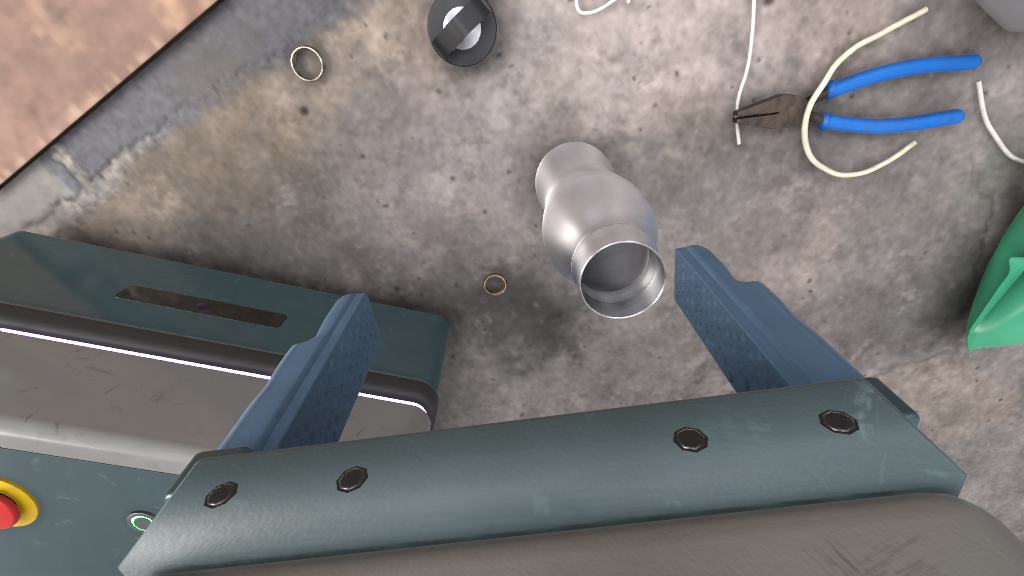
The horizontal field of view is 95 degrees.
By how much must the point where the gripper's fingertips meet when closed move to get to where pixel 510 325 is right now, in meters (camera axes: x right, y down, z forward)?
(-0.005, 0.042, 0.392)

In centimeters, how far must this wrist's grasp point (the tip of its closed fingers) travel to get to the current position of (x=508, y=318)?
38.9

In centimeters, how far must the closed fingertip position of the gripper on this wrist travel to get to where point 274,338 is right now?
32.7

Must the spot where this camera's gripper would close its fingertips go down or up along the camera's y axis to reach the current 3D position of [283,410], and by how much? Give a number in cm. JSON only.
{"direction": "down", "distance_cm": 2.6}

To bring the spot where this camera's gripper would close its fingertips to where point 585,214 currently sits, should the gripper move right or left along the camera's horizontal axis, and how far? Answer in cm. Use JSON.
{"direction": "right", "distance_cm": 4.2}

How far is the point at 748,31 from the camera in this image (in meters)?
0.42

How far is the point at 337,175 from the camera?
1.552 feet

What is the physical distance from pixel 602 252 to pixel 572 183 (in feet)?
0.27

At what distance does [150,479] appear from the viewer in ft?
0.99

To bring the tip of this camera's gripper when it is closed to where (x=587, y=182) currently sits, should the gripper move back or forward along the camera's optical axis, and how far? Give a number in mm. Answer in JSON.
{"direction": "forward", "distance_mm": 148}

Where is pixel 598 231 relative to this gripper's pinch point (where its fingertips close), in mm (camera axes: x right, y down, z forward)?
(46, -35, 106)

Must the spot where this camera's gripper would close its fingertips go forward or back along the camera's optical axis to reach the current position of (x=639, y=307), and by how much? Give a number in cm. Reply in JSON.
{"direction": "forward", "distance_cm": 11.3}

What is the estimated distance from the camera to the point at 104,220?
49.2cm

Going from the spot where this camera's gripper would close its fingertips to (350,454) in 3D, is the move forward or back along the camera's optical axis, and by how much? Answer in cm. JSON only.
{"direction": "back", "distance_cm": 8.8}

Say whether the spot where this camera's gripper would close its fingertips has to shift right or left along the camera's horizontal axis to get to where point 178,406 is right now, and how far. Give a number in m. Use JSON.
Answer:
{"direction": "left", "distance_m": 0.234}

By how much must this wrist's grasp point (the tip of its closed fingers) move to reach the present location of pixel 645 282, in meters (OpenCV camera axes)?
(0.079, -0.006, 0.127)

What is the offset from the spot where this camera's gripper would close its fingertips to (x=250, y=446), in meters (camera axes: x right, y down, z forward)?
(-0.059, 0.031, -0.065)

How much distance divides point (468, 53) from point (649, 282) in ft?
0.86

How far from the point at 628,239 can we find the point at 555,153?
7.82 inches

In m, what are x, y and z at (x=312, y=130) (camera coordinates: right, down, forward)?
(-0.192, -0.152, 0.453)
